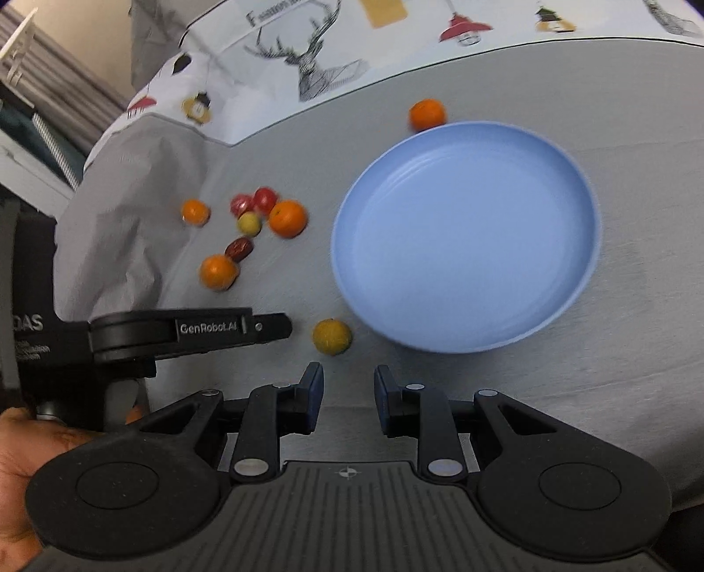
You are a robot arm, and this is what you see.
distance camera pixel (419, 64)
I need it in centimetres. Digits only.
36.4
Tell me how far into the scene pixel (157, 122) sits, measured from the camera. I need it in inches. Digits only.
15.4
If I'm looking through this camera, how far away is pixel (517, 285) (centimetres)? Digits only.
19.6
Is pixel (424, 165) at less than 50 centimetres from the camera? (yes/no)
yes
